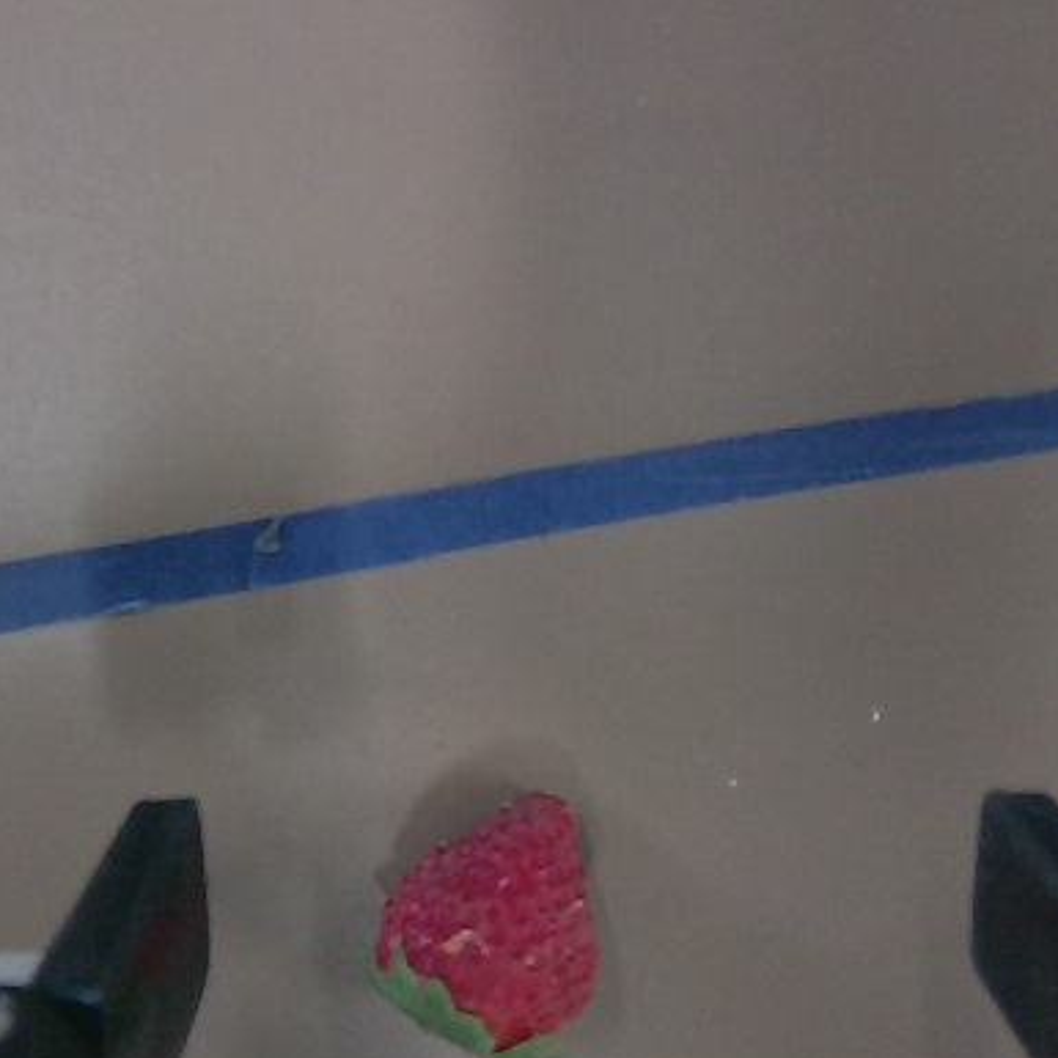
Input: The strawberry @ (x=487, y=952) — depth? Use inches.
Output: Around 7 inches.
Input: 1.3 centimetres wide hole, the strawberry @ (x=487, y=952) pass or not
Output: no
